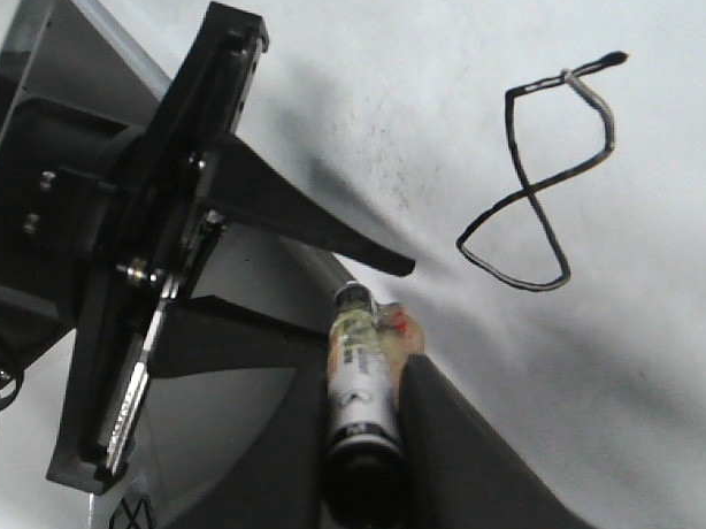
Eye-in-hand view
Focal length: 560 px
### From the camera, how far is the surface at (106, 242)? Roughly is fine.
Depth: 6 in.

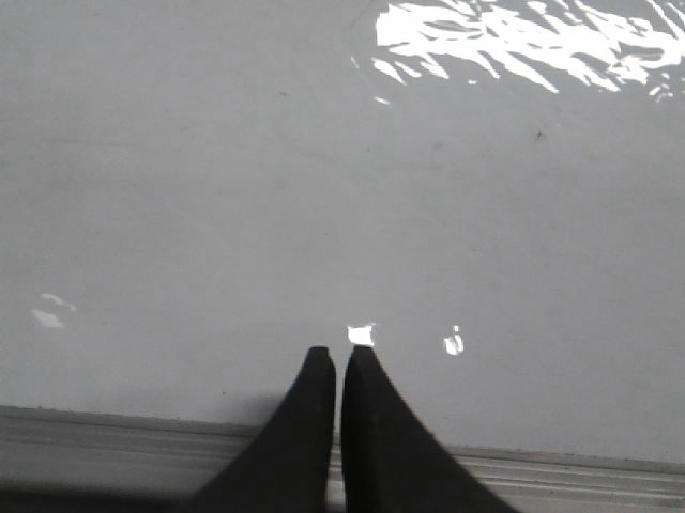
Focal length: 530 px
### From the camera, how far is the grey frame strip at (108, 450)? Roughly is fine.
Depth: 6 in.

